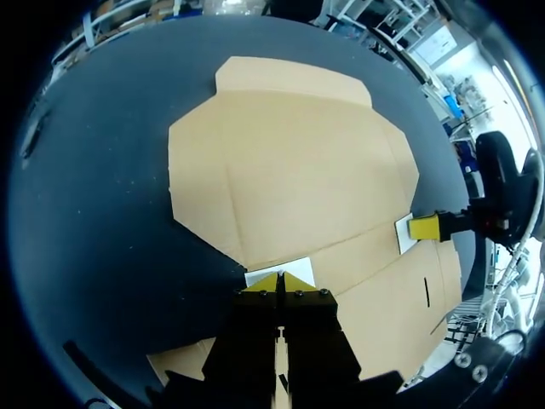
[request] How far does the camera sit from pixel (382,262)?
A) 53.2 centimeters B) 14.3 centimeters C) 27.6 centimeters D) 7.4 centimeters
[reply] B) 14.3 centimeters
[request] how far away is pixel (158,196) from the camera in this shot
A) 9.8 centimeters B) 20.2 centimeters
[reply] A) 9.8 centimeters
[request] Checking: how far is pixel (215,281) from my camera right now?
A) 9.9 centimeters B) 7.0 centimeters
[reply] A) 9.9 centimeters
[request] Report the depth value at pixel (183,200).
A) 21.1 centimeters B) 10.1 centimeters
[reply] B) 10.1 centimeters
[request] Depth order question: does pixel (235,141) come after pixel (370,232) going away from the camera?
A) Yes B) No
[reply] B) No
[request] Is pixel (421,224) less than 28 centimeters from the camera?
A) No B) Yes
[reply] B) Yes
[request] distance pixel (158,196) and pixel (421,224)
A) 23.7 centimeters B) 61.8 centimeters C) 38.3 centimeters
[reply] A) 23.7 centimeters
